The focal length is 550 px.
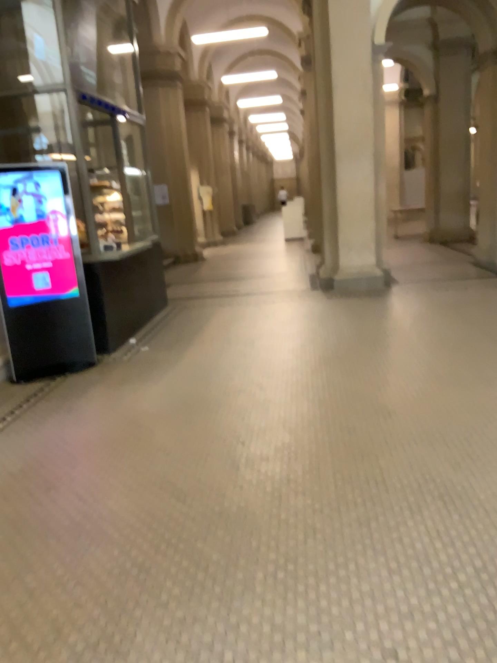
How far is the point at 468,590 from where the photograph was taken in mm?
1975

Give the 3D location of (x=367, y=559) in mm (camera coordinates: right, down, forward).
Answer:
(464, 904, 2178)

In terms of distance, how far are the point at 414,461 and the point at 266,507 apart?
2.80ft

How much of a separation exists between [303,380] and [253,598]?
2.35m

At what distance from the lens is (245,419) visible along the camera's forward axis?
3648 millimetres

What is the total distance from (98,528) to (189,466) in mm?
659

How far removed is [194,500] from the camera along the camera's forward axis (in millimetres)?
2732

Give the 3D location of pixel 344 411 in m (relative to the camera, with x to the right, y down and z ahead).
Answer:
(0.62, 0.54, 3.62)

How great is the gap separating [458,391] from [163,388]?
7.19ft

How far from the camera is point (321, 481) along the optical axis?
2.79 meters

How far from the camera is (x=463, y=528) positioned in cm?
233

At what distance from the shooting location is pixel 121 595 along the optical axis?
2096 mm

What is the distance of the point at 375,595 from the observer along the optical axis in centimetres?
199

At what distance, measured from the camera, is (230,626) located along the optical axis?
6.23 ft

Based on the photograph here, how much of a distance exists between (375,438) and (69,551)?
1.75 m

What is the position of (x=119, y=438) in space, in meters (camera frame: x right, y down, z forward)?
(-0.83, 0.69, 3.53)

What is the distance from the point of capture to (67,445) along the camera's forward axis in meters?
3.48
